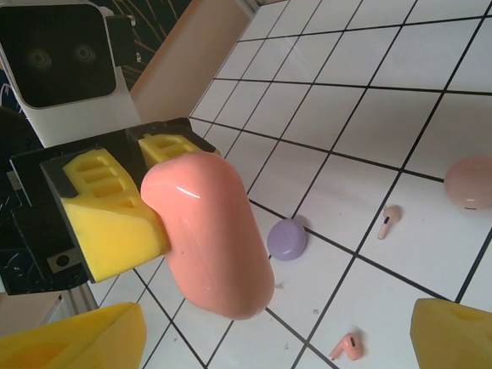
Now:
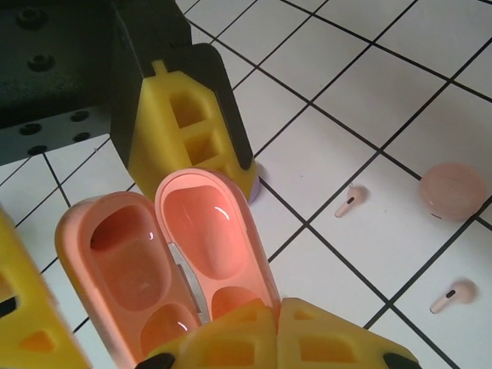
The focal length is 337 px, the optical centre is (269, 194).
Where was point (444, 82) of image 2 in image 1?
[439, 94]
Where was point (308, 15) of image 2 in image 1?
[310, 85]
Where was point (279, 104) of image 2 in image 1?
[305, 162]
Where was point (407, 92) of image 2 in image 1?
[409, 114]
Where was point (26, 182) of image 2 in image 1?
[121, 291]
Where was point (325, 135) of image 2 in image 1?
[350, 173]
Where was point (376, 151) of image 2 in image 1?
[398, 172]
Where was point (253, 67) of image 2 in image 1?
[277, 141]
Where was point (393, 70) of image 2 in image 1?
[391, 101]
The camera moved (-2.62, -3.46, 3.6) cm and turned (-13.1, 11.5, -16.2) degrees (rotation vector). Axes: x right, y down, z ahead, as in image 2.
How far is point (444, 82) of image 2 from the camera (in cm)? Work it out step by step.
In image 1: (439, 94)
Lens distortion: small
With the camera's turn undone = (439, 94) rotated by (13.1, -11.5, 16.2) degrees = (402, 61)
Disparity in x = 402 - 444 = -42 px
Pixels from centre = 402 - 269 = 133 px
Depth = (focal length * move right - pixels from centre * move ahead) / disparity = (337 * (-2.62) - 133 * 3.6) / (-42) = (-882.94 - 478.8) / (-42) = -1361.74 / (-42) = 32.4 cm
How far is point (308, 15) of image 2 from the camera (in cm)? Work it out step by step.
In image 1: (310, 85)
Lens distortion: small
With the camera's turn undone = (310, 85) rotated by (13.1, -11.5, 16.2) degrees = (286, 3)
Disparity in x = 286 - 308 = -22 px
Pixels from centre = 286 - 269 = 17 px
Depth = (focal length * move right - pixels from centre * move ahead) / disparity = (337 * (-2.62) - 17 * 3.6) / (-22) = (-882.94 - 61.2) / (-22) = -944.14 / (-22) = 42.9 cm
